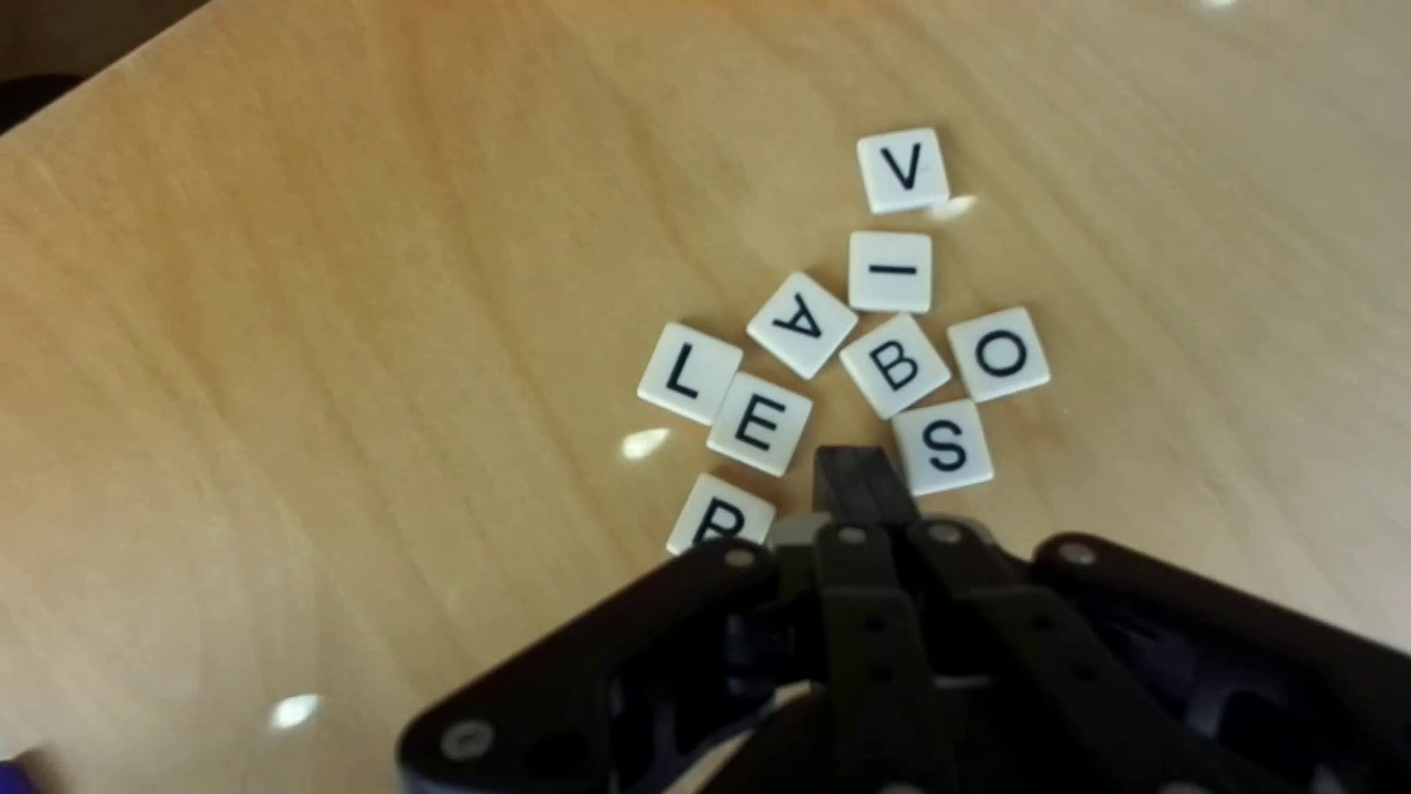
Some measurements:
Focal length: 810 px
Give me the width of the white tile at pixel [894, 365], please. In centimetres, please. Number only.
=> 1.9
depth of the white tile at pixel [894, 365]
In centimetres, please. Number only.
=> 18.2
